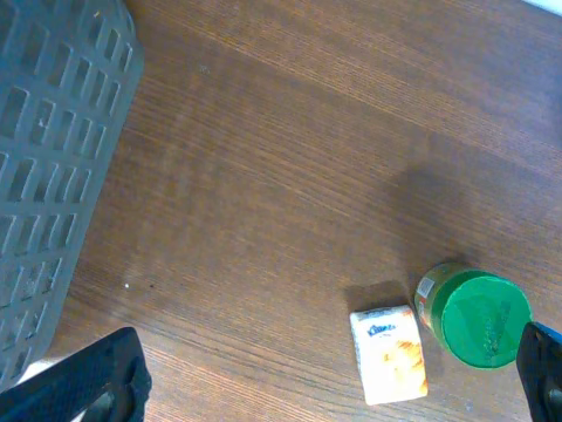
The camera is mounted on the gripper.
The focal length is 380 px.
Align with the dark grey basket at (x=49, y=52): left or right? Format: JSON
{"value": "left"}
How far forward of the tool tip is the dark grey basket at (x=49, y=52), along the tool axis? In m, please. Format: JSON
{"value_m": 0.165}
